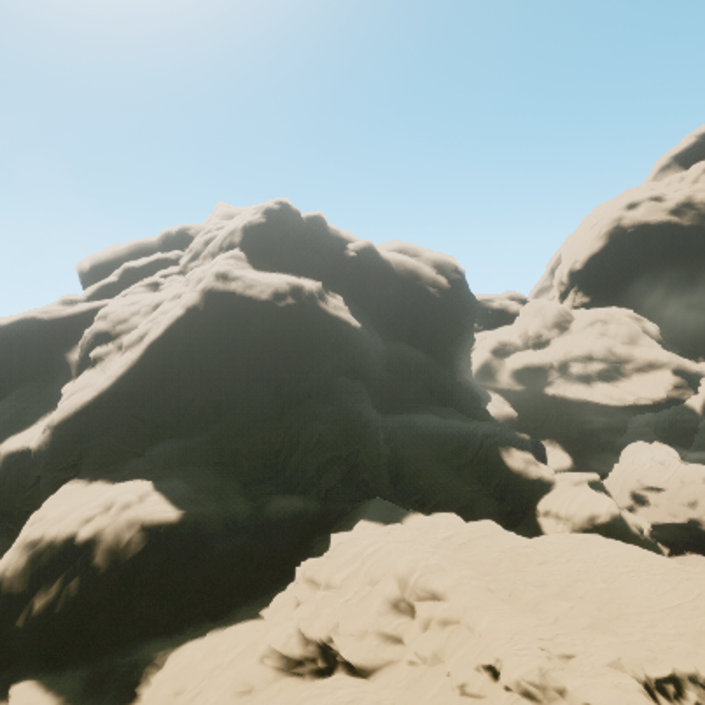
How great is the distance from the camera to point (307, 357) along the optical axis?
45215mm

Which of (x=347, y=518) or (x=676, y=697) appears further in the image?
(x=347, y=518)

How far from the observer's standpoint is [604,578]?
2880 centimetres

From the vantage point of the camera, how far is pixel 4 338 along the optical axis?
5384cm

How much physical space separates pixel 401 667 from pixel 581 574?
13071 mm

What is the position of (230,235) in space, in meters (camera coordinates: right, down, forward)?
(-11.77, -11.62, 56.78)

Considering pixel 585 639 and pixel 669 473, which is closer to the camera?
pixel 585 639

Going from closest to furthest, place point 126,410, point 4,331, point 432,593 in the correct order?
point 432,593 < point 126,410 < point 4,331

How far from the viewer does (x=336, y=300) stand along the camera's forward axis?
52.7 metres

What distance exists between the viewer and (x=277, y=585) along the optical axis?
1321 inches

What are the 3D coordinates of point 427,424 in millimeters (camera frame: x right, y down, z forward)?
(6938, 6410, 49869)

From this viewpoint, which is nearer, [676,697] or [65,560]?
[676,697]

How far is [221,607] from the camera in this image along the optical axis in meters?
32.6

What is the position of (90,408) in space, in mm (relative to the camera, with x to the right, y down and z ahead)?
(-17990, 3856, 41609)

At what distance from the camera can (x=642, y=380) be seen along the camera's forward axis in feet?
245

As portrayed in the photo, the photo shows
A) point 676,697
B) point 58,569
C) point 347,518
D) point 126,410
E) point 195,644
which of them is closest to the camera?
point 676,697

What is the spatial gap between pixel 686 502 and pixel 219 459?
4477 cm

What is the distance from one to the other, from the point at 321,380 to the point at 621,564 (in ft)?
87.8

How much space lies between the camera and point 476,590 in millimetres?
23315

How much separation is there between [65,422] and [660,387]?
68.3 m

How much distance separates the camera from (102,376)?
4383 cm

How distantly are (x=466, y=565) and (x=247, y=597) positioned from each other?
13.0 metres

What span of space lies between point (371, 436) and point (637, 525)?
21026 mm
